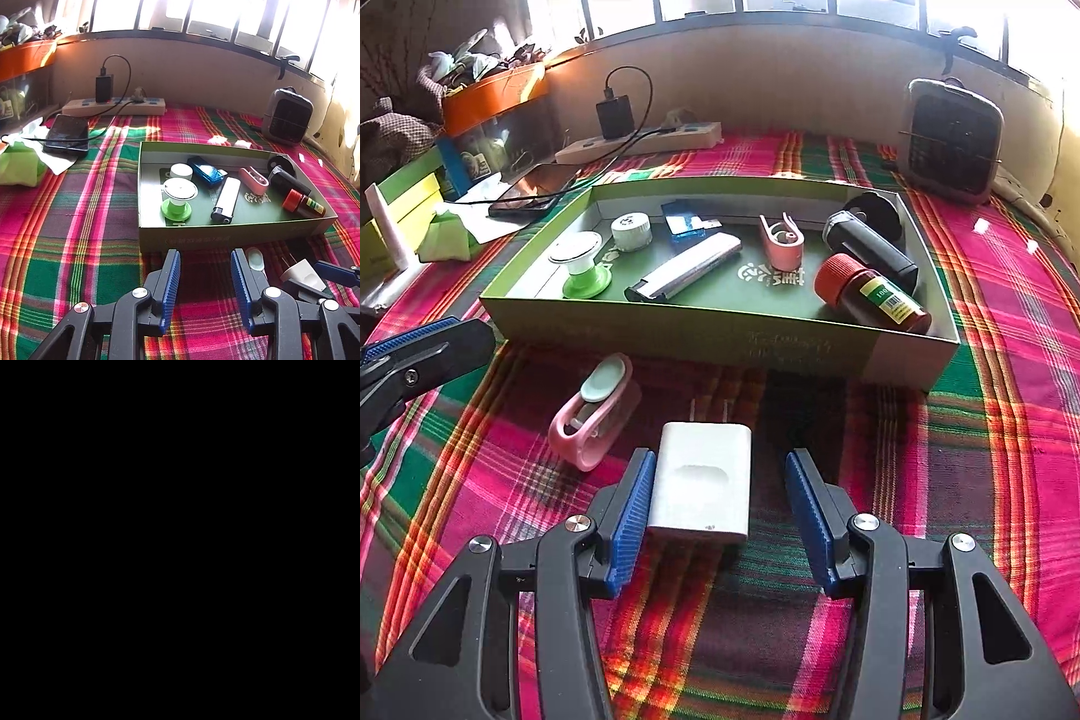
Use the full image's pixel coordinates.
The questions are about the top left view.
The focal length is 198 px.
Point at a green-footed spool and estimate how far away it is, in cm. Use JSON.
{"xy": [177, 198], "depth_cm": 18.0}
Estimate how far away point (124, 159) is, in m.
0.259
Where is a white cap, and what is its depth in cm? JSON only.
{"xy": [181, 172], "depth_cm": 23.5}
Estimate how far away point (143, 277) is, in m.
0.152
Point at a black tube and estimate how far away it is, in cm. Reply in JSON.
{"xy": [289, 182], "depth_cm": 26.8}
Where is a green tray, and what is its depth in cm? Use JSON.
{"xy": [236, 233], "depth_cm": 17.6}
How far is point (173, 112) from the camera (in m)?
0.456
